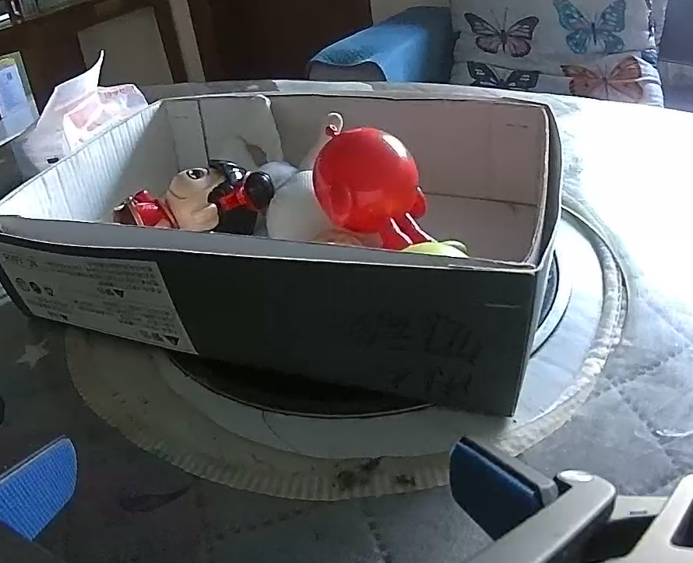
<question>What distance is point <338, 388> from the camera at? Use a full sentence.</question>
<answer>Point <338, 388> sits 25.1 centimeters from the camera.</answer>
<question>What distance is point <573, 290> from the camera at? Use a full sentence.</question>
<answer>Point <573, 290> sits 29.4 centimeters from the camera.</answer>
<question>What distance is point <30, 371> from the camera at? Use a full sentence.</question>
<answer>Point <30, 371> sits 27.4 centimeters from the camera.</answer>
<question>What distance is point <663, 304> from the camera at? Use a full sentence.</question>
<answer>Point <663, 304> sits 27.2 centimeters from the camera.</answer>
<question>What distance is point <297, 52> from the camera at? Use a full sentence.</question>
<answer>Point <297, 52> sits 237.2 centimeters from the camera.</answer>
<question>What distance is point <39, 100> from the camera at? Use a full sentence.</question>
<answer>Point <39, 100> sits 289.0 centimeters from the camera.</answer>
